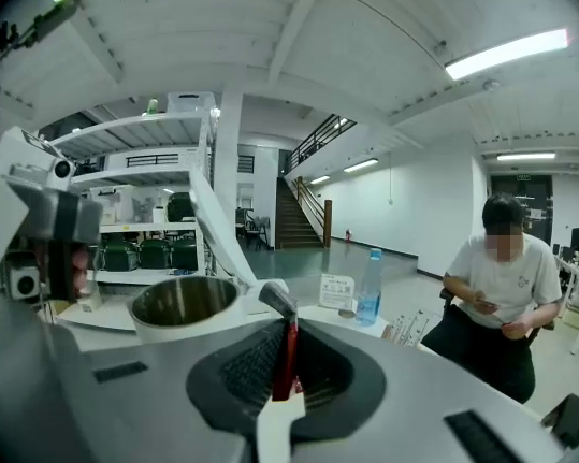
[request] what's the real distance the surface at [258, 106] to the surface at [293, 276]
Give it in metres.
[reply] 6.197 m
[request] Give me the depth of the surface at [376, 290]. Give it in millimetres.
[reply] 405 mm
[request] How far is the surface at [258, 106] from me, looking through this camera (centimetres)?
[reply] 523.3 cm
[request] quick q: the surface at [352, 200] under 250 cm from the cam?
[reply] no
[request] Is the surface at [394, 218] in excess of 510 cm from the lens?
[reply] no
